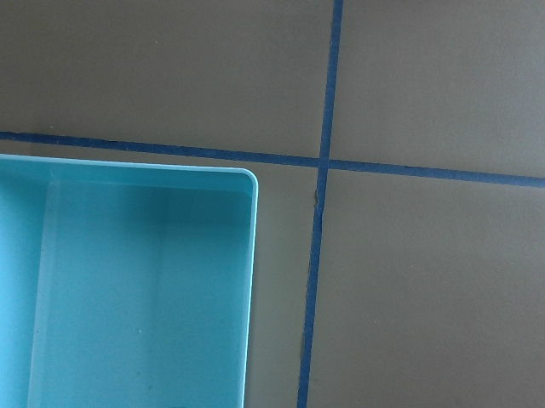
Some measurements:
Query: How far off is point x=447, y=195 from whoever took this picture?
Result: 0.424 m.
Query: What is the Euclidean distance between point x=93, y=110 and point x=311, y=330?
Result: 0.339 m.
Query: Point x=93, y=110 — depth?
Result: 0.437 m.
Query: Could you work out the distance between point x=412, y=105 and point x=169, y=105?
Result: 0.267 m.
Query: what depth is point x=412, y=105 at
Result: 0.432 m.
Query: Depth reading at point x=311, y=330?
Result: 0.417 m.
